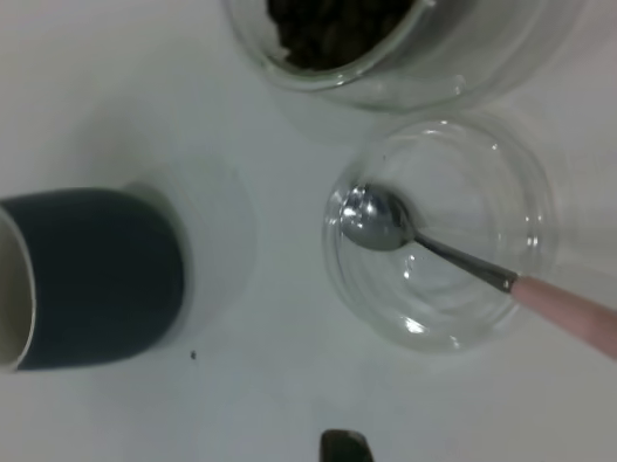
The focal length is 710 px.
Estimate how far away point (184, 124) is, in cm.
36.1
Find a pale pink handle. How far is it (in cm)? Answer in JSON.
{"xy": [584, 318], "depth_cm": 20.5}
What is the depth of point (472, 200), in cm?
26.1
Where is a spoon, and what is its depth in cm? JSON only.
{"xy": [376, 219], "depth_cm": 28.8}
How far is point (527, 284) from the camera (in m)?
0.23
